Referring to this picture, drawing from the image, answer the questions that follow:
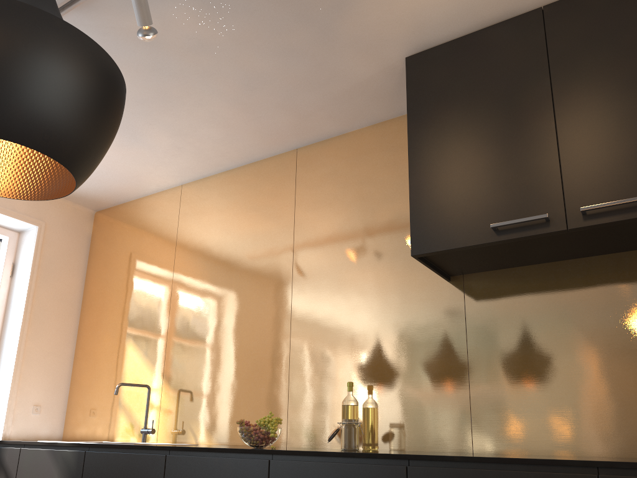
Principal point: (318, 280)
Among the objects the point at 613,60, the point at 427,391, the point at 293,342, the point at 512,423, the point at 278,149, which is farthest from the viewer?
the point at 278,149

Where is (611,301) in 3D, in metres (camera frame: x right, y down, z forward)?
(1.28, 0.09, 2.41)

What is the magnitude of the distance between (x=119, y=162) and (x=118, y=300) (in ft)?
3.52

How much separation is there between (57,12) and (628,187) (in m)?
1.93

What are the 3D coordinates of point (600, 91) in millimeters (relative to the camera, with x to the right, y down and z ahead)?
(1121, -749, 2186)

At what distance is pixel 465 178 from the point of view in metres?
2.41

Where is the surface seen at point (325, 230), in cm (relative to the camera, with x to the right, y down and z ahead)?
(4, -30, 336)

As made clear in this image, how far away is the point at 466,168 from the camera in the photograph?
2.42 metres

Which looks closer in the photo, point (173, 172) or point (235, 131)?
point (235, 131)

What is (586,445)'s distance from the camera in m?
2.33

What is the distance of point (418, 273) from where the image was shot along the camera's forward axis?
2947mm

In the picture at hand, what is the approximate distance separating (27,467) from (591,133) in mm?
3420

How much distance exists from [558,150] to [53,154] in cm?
194

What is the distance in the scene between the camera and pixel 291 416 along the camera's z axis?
316 centimetres

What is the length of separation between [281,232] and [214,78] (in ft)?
3.37

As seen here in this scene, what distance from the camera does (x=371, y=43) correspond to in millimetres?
2680

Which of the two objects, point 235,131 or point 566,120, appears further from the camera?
point 235,131

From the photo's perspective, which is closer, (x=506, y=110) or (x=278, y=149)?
(x=506, y=110)

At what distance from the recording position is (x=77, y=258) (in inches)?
180

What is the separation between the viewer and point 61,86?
97cm

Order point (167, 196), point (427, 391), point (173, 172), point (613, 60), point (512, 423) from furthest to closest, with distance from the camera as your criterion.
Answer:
point (167, 196)
point (173, 172)
point (427, 391)
point (512, 423)
point (613, 60)

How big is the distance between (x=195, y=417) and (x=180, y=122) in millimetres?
1867

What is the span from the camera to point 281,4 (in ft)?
8.03
